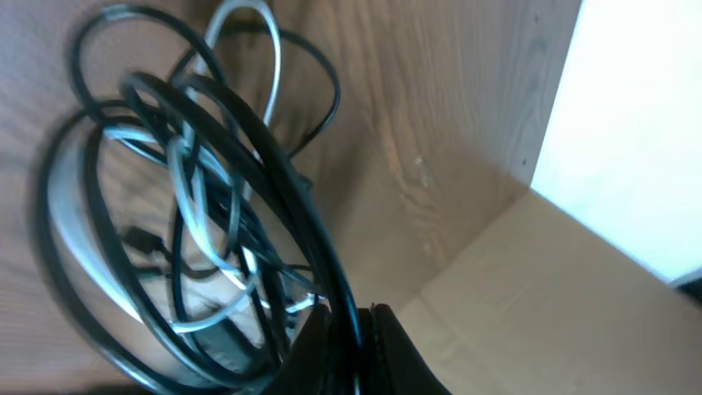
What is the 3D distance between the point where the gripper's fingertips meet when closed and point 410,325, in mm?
872

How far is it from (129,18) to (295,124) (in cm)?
13.6

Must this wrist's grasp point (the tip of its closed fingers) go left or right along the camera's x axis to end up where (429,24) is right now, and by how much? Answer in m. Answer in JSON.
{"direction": "right", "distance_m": 0.067}

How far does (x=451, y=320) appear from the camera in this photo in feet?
2.885

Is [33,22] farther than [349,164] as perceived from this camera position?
No

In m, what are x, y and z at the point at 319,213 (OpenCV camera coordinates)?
(-0.039, 0.017, 0.404)

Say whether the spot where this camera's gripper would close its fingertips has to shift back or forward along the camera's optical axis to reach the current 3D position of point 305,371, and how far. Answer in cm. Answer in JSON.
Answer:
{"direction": "back", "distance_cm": 3.4}

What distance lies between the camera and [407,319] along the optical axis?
913 millimetres

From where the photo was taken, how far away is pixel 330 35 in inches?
10.22

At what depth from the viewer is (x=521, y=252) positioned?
885mm

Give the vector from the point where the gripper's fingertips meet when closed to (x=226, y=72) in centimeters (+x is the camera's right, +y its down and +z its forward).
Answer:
(-8.2, -11.5, 13.5)

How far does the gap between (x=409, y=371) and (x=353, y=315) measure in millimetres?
23

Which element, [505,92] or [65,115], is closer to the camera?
[65,115]

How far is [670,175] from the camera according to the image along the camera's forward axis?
0.544 meters

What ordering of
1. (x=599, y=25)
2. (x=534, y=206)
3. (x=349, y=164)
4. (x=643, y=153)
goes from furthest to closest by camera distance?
(x=534, y=206), (x=643, y=153), (x=599, y=25), (x=349, y=164)

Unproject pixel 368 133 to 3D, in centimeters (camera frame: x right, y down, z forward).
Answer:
(1.4, -6.6, 36.2)

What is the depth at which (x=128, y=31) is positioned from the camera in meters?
0.183

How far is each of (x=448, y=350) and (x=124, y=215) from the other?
2.650 feet

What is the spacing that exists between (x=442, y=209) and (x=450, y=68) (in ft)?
1.017

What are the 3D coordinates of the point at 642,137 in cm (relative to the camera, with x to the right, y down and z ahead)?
(43.6, -9.2, 53.3)

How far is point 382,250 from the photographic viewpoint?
591mm

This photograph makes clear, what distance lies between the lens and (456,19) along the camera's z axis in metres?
0.331

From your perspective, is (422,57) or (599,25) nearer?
(422,57)

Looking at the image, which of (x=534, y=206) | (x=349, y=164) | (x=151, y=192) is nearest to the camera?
(x=151, y=192)

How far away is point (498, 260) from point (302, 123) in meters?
0.755

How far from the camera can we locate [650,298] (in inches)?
30.16

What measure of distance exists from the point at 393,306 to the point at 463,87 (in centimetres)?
59.7
